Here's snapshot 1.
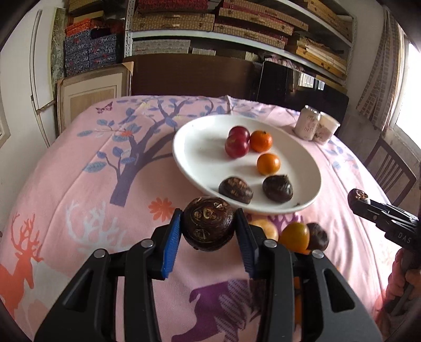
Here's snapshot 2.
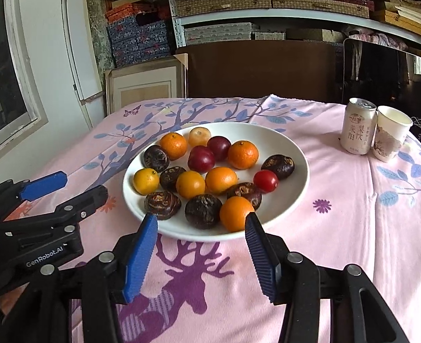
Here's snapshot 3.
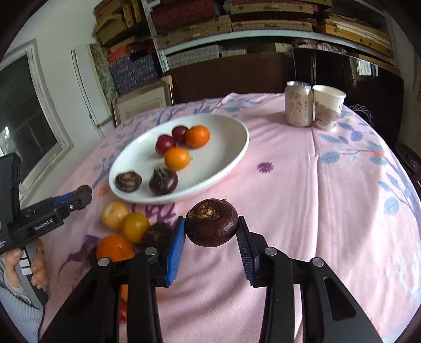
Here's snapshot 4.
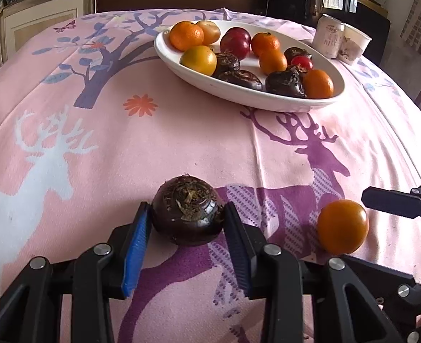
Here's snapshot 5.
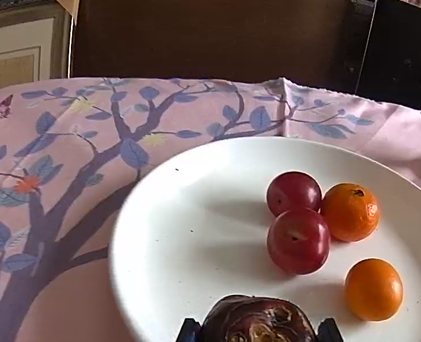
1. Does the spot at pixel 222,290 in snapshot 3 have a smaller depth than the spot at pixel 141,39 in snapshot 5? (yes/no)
yes
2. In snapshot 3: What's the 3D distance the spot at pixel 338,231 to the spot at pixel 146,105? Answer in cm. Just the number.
136.4
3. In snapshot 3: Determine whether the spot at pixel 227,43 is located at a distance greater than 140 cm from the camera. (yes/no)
no
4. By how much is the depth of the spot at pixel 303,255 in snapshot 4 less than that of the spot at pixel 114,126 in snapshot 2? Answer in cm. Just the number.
39.9
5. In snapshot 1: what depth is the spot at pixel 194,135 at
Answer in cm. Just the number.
29.4
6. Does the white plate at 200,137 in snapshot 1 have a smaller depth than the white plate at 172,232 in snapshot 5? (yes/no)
no
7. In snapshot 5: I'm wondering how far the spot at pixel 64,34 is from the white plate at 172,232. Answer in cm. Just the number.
92.2
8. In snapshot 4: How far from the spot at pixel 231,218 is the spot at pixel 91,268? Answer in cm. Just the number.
6.8
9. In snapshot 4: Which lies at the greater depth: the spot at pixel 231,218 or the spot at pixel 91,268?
spot at pixel 231,218
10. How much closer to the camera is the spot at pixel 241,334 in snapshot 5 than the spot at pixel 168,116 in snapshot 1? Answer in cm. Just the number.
27.0
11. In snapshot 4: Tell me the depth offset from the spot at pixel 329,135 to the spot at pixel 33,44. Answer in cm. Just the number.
6.9
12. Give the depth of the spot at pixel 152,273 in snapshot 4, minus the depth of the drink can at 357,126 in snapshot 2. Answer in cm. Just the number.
-17.3
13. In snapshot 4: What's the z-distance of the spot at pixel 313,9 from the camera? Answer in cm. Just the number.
187.8
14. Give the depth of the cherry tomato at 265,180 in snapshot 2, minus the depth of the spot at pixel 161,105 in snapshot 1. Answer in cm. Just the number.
-15.8
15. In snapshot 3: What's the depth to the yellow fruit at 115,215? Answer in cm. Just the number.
18.6
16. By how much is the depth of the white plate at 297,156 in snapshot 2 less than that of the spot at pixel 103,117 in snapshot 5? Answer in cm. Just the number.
10.3
